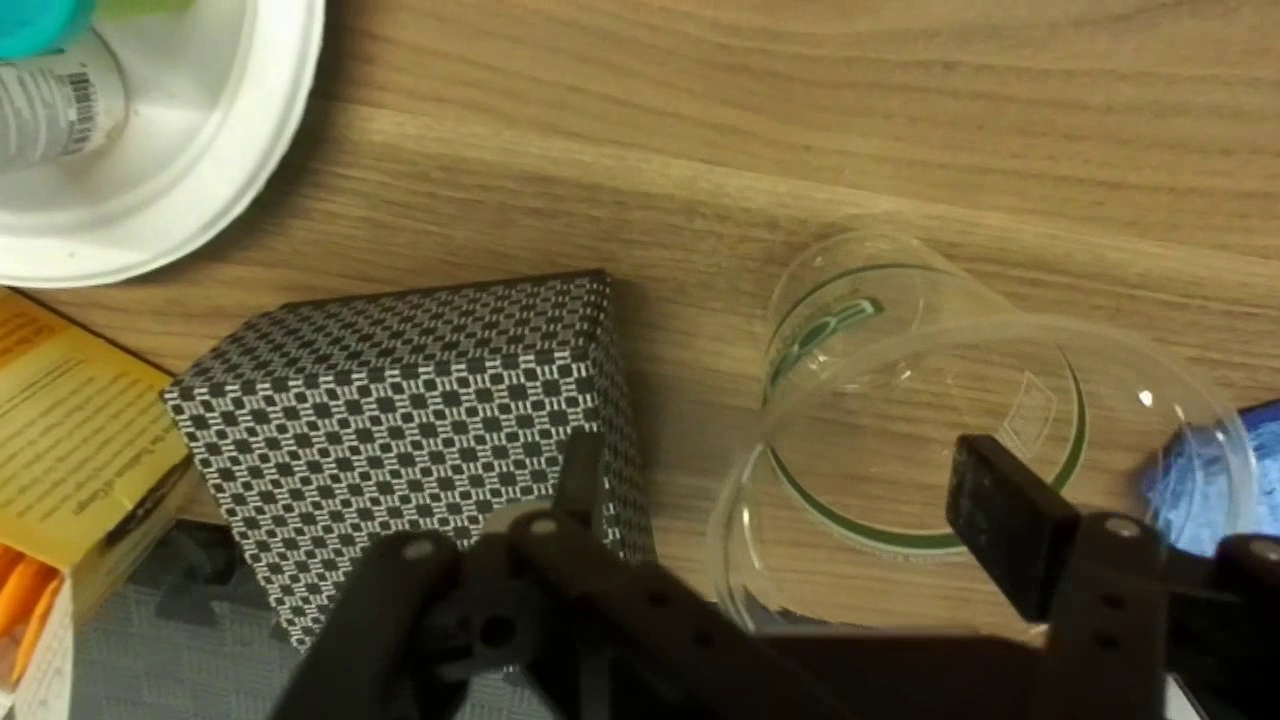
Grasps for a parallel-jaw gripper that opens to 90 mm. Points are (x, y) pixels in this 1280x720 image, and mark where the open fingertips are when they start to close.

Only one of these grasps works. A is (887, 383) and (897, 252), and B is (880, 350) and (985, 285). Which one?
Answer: A

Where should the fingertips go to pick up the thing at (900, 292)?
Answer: [[902, 370], [905, 253]]

